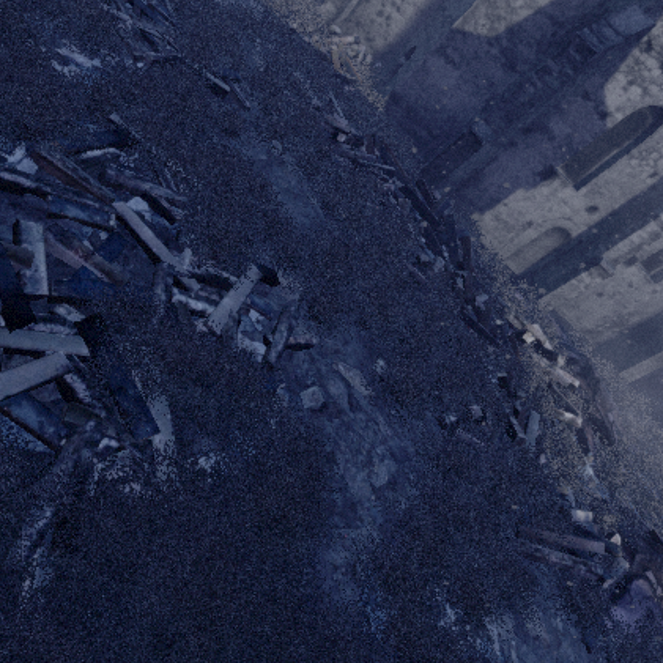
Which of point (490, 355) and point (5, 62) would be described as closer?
point (5, 62)

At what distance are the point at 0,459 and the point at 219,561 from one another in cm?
174

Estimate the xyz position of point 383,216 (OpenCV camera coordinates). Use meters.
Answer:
(1.01, -2.35, 10.26)

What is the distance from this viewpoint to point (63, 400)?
394 centimetres

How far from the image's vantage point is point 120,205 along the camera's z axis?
535 cm

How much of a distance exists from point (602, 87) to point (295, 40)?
777cm

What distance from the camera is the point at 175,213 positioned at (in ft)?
19.6

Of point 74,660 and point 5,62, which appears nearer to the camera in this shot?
point 74,660

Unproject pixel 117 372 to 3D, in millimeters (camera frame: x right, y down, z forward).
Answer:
(-1857, 348, 4207)

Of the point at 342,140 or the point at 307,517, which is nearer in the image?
the point at 307,517

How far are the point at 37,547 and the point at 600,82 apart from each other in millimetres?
14929

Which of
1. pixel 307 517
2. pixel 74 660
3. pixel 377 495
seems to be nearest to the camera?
pixel 74 660

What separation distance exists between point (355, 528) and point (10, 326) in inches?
155

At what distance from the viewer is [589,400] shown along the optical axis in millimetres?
12724

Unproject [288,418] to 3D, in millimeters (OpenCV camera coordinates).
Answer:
(-463, 885, 5253)

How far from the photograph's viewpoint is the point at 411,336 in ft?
28.2

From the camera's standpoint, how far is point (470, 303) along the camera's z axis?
36.0 feet

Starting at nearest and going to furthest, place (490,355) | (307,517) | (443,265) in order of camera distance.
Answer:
1. (307,517)
2. (490,355)
3. (443,265)

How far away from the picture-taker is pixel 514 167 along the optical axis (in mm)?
14361

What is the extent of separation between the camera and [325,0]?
16.6m

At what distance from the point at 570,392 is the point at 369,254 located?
20.2 ft

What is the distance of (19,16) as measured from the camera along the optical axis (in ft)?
18.8

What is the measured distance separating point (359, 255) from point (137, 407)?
5258 millimetres
